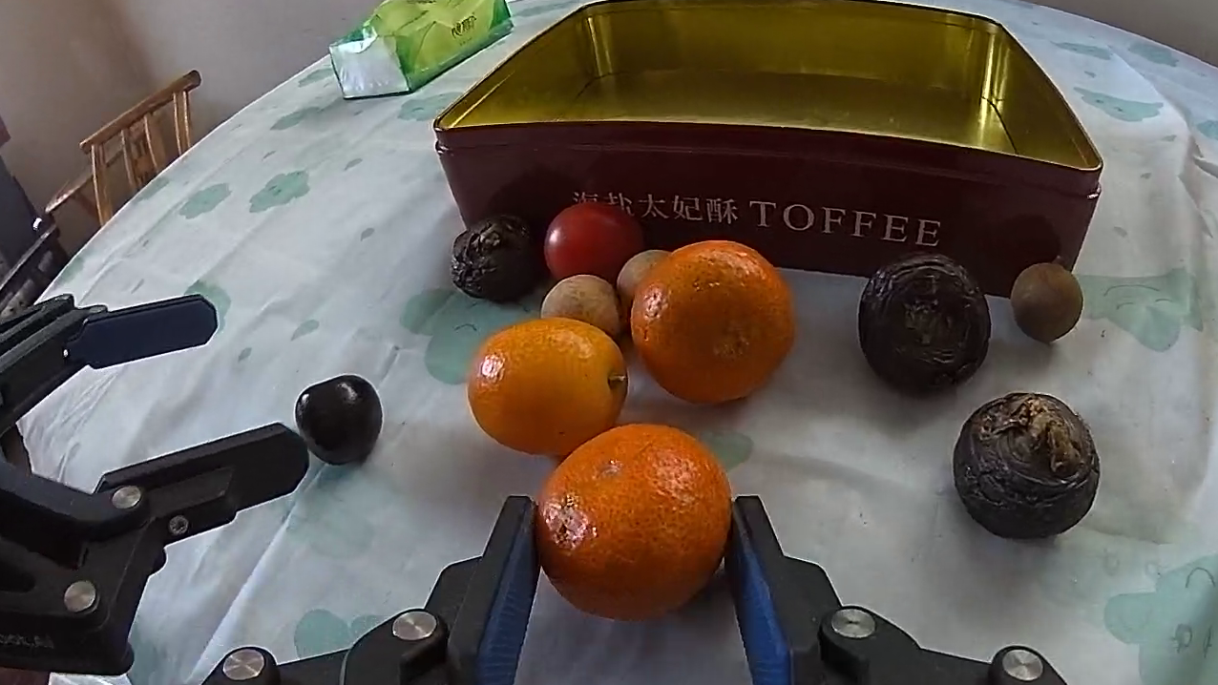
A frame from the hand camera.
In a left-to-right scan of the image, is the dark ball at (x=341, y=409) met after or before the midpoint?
Before.
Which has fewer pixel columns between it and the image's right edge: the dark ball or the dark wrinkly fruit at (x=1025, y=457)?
The dark wrinkly fruit.
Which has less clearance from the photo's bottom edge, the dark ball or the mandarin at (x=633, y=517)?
The mandarin.
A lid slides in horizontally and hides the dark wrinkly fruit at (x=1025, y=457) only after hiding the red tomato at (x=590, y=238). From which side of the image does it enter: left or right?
Left.
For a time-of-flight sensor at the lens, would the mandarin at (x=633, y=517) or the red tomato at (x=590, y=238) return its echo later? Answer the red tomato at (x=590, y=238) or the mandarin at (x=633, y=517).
The red tomato.
